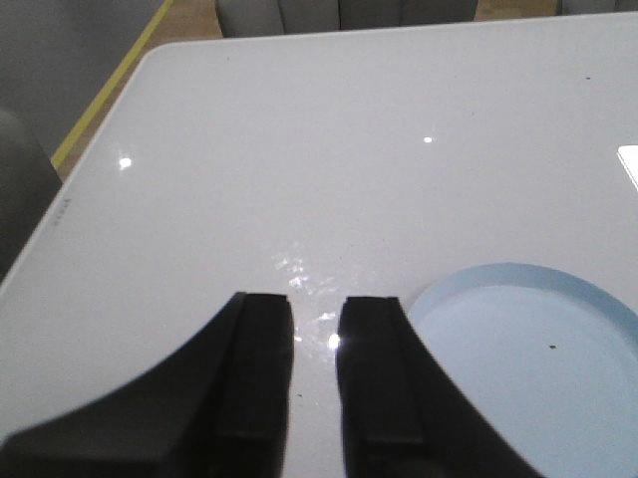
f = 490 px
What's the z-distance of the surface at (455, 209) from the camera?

48.3 cm.

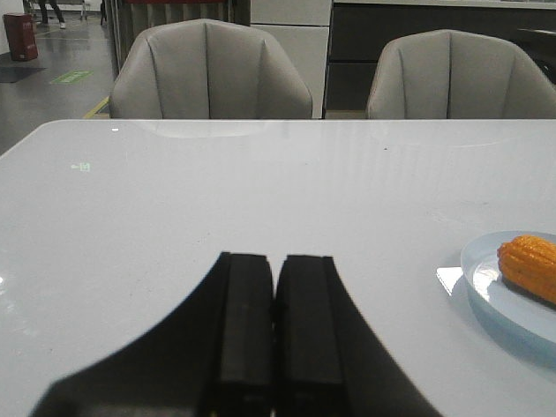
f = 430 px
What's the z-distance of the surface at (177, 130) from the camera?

82.6 cm.

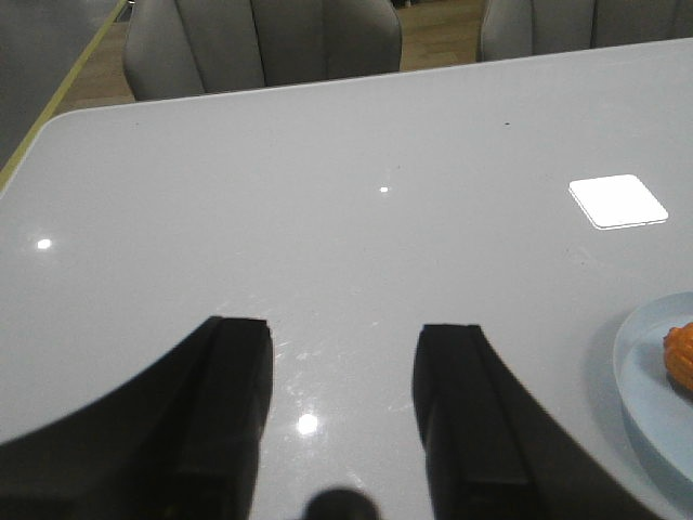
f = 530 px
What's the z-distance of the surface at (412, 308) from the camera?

46.4 cm.

